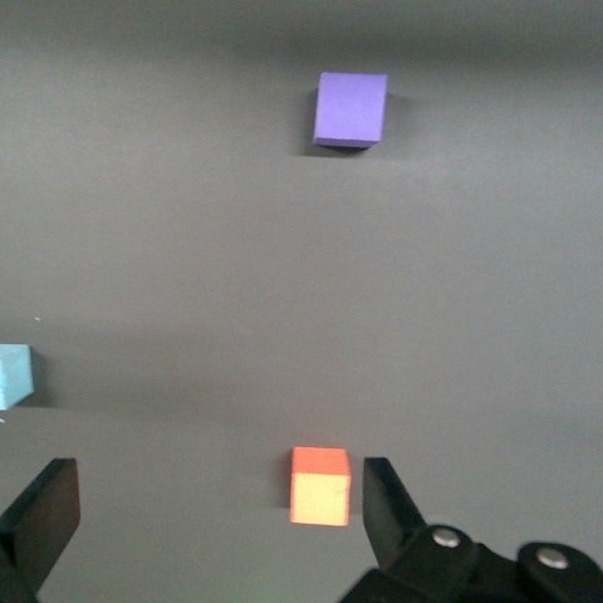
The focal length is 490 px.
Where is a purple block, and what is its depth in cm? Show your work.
Position in the image: (349, 113)
Opposite edges: (317, 106), (383, 112)
Apparent size = √((383 - 317)² + (112 - 106)²) = 66 px
Actual size ≈ 6.3 cm
Distance = focal length · actual size / apparent size = 490 · 6.3 / 66 = 46.8 cm
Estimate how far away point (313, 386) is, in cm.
57.7
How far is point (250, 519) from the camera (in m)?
0.620
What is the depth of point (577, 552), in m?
0.098
